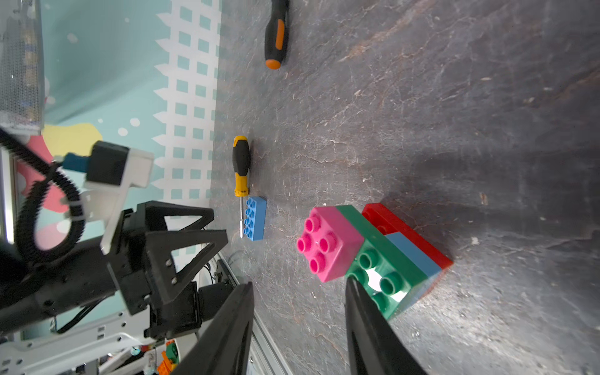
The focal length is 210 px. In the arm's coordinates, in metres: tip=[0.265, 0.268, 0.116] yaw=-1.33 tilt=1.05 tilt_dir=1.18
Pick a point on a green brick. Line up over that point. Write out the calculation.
Green brick: pixel (407, 279)
Going straight down, the gripper lands at: (366, 277)
Error right in the image ≈ 0.024 m
Error up in the image ≈ 0.006 m
Image right, in the arm's axes = (cos(yaw), sin(yaw)) = (cos(-1.33), sin(-1.33)) = (0.238, -0.971)
Image up, in the arm's axes = (-sin(yaw), cos(yaw)) = (0.971, 0.238)
Move = error right × image right + error up × image up = 0.024 × (0.238, -0.971) + 0.006 × (0.971, 0.238) = (0.012, -0.022) m
Goal = tip + move = (0.265, 0.268) + (0.012, -0.022) = (0.277, 0.246) m
Distance to move = √(0.012² + (-0.022)²) = 0.025 m
Lined up to begin with (within 0.02 m)? 0.025 ≥ 0.02, so no
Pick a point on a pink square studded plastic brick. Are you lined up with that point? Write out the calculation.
Pink square studded plastic brick: pixel (330, 242)
Going straight down, the gripper lands at: (366, 277)
Error right in the image ≈ -0.008 m
Error up in the image ≈ 0.021 m
Image right, in the arm's axes = (cos(yaw), sin(yaw)) = (cos(-1.33), sin(-1.33)) = (0.238, -0.971)
Image up, in the arm's axes = (-sin(yaw), cos(yaw)) = (0.971, 0.238)
Move = error right × image right + error up × image up = -0.008 × (0.238, -0.971) + 0.021 × (0.971, 0.238) = (0.018, 0.013) m
Goal = tip + move = (0.265, 0.268) + (0.018, 0.013) = (0.283, 0.281) m
Distance to move = √(0.018² + 0.013²) = 0.022 m
Lined up (within 0.02 m)? 0.022 ≥ 0.02, so no
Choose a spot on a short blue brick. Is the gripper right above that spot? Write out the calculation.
Short blue brick: pixel (257, 203)
Going straight down, the gripper lands at: (366, 277)
Error right in the image ≈ -0.237 m
Error up in the image ≈ 0.036 m
Image right, in the arm's axes = (cos(yaw), sin(yaw)) = (cos(-1.33), sin(-1.33)) = (0.238, -0.971)
Image up, in the arm's axes = (-sin(yaw), cos(yaw)) = (0.971, 0.238)
Move = error right × image right + error up × image up = -0.237 × (0.238, -0.971) + 0.036 × (0.971, 0.238) = (-0.021, 0.239) m
Goal = tip + move = (0.265, 0.268) + (-0.021, 0.239) = (0.244, 0.507) m
Distance to move = √((-0.021)² + 0.239²) = 0.240 m
Lined up (within 0.02 m)? 0.240 ≥ 0.02, so no
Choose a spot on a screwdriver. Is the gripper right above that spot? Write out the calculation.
Screwdriver: pixel (240, 158)
Going straight down, the gripper lands at: (366, 277)
Error right in the image ≈ -0.293 m
Error up in the image ≈ 0.112 m
Image right, in the arm's axes = (cos(yaw), sin(yaw)) = (cos(-1.33), sin(-1.33)) = (0.238, -0.971)
Image up, in the arm's axes = (-sin(yaw), cos(yaw)) = (0.971, 0.238)
Move = error right × image right + error up × image up = -0.293 × (0.238, -0.971) + 0.112 × (0.971, 0.238) = (0.039, 0.311) m
Goal = tip + move = (0.265, 0.268) + (0.039, 0.311) = (0.304, 0.579) m
Distance to move = √(0.039² + 0.311²) = 0.313 m
Lined up (within 0.02 m)? 0.313 ≥ 0.02, so no
